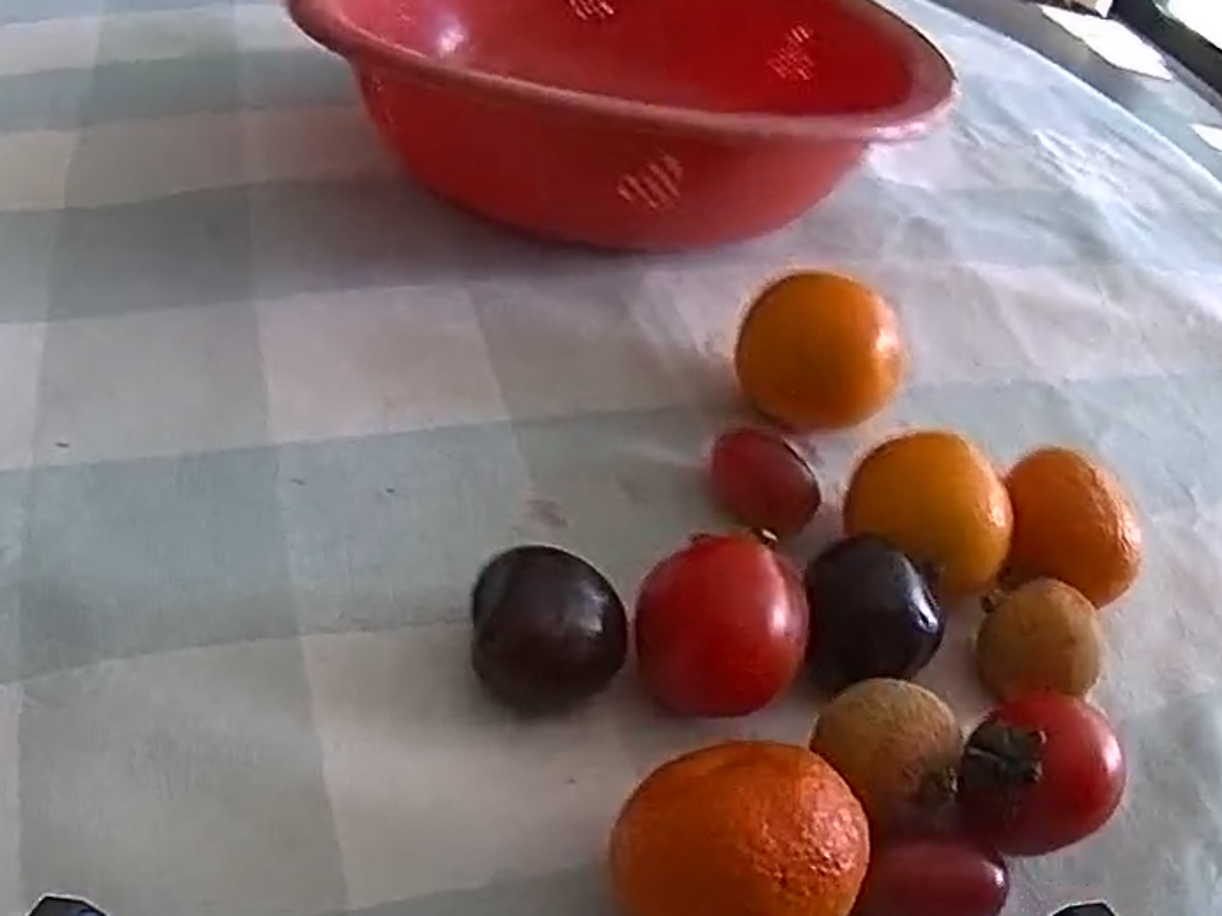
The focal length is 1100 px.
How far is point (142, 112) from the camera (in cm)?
32.2
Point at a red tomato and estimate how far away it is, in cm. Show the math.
Position in the image: (717, 614)
Opposite edges: (720, 536), (720, 715)
Apparent size = 715 - 536 = 179 px
True size ≈ 3.2 cm
Distance from the camera = focal length * true size / apparent size = 1100 * 3.2 / 179 = 19.7 cm
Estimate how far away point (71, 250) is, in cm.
26.9
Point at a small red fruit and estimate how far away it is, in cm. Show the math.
Position in the image: (766, 487)
Opposite edges: (710, 455), (819, 509)
Apparent size = sqrt((819 - 710)^2 + (509 - 455)^2) = 122 px
True size ≈ 2.7 cm
Distance from the camera = focal length * true size / apparent size = 1100 * 2.7 / 122 = 24.3 cm
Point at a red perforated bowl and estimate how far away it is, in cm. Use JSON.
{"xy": [697, 135], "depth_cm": 23.0}
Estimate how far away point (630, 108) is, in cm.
22.6
